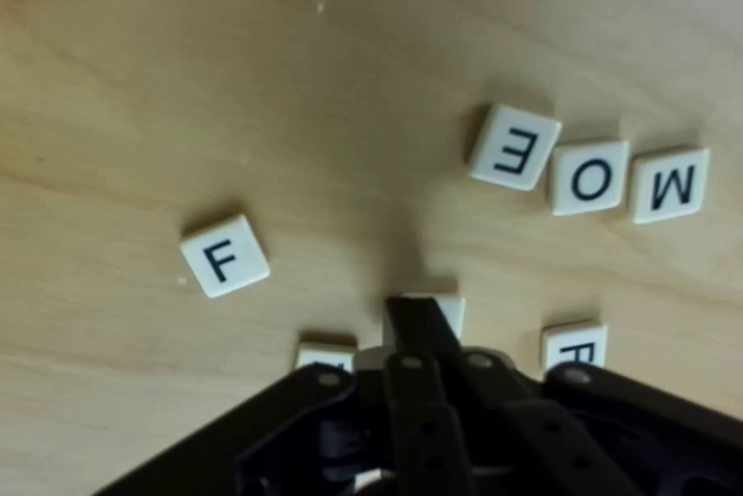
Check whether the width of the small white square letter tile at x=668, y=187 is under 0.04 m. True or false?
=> true
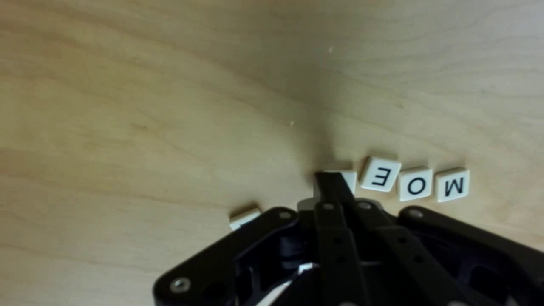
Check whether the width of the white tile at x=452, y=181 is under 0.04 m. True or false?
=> true
